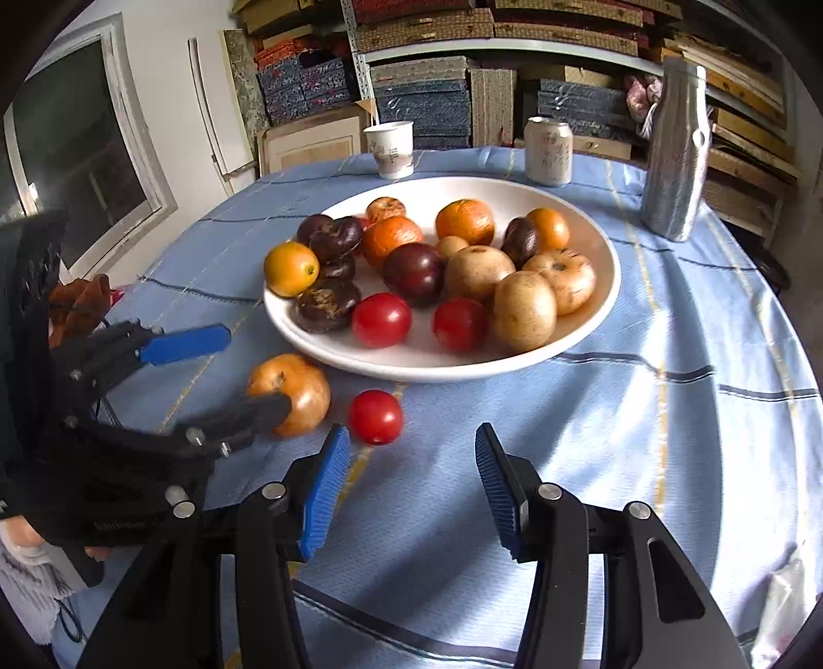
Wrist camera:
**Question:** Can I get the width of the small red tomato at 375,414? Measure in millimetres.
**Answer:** 26 millimeters

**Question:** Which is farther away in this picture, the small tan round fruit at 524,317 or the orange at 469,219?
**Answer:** The orange

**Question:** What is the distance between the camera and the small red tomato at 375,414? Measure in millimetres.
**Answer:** 144 millimeters

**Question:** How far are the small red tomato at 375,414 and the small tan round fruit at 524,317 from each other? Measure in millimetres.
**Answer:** 82 millimeters

